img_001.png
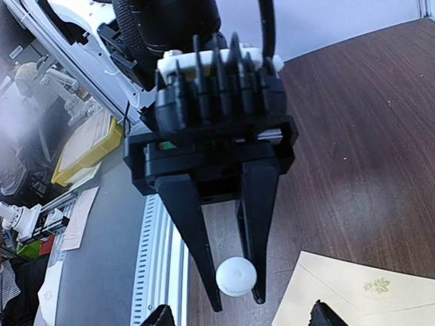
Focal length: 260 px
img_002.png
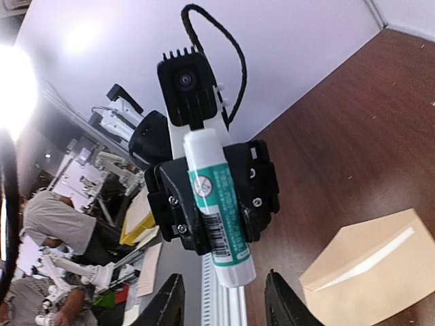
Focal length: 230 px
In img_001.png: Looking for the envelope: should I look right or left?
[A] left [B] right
B
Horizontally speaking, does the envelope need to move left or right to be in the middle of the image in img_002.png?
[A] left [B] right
A
